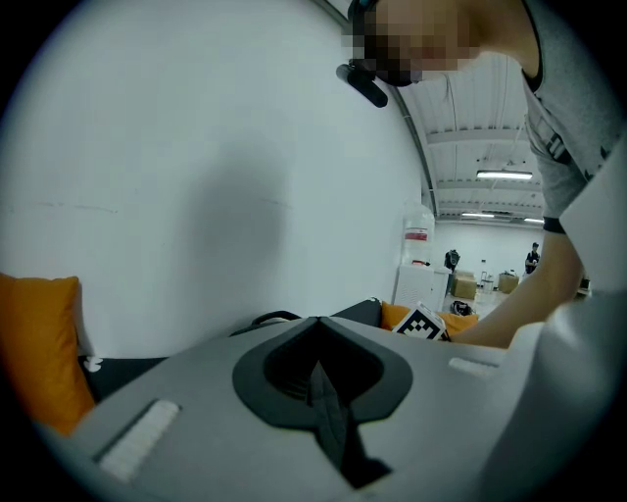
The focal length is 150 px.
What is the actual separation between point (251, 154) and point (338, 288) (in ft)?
1.750

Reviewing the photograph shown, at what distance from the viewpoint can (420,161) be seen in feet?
6.775

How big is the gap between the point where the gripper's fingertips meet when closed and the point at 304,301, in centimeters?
36.9

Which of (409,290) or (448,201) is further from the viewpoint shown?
(448,201)

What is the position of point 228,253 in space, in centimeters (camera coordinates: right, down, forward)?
(-18.6, 0.9, 29.2)

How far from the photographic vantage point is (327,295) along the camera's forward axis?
21.11 inches

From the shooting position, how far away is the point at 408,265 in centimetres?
107.9

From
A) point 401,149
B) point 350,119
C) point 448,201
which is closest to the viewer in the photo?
point 350,119

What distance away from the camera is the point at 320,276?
19.72 inches

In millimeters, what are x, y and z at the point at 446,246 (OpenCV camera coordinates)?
(4448, -86, 4106)

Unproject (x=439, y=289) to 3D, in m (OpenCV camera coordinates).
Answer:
(1.640, 0.540, 1.600)

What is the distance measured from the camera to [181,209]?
0.714ft

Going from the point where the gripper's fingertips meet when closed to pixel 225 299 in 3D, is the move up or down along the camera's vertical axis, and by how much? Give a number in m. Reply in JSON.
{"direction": "down", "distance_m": 0.059}

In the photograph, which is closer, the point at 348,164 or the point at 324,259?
the point at 324,259

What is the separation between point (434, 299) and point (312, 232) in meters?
2.122

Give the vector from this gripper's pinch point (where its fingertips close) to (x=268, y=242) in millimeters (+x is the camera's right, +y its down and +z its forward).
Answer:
(-124, -69, 249)

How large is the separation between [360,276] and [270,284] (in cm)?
46.4

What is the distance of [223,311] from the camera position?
0.289 meters

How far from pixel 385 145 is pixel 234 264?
115.5cm

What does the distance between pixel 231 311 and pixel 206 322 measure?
6.2cm

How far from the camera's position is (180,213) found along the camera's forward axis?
21.7 cm

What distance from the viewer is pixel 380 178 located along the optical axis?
801mm

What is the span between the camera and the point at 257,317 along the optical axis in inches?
13.76

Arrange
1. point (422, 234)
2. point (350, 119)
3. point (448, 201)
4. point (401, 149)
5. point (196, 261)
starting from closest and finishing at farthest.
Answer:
point (196, 261), point (350, 119), point (422, 234), point (401, 149), point (448, 201)

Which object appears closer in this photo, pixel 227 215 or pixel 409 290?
pixel 227 215

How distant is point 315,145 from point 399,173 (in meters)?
0.996

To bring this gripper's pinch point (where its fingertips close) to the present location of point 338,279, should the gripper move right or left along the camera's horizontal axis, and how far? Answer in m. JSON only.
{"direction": "right", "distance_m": 0.082}
